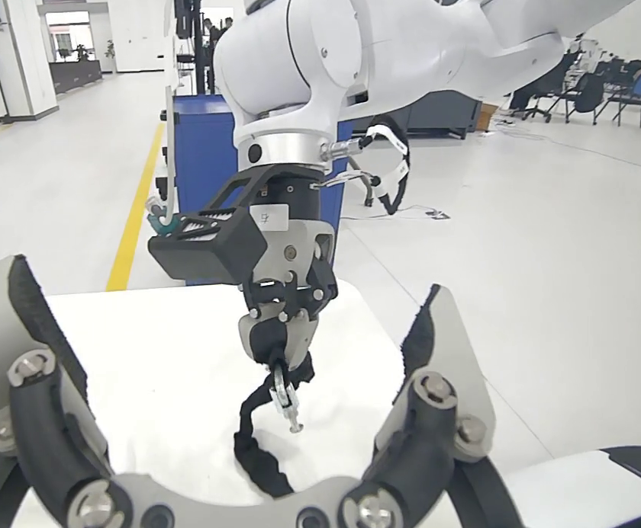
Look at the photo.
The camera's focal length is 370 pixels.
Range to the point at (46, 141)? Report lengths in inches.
145.0 in

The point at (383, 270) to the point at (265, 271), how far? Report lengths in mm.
1709 mm

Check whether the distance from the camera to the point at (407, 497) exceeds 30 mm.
yes

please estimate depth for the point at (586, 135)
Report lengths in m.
4.903 m

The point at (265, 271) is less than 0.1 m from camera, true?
no

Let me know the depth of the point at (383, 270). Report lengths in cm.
194.9 cm

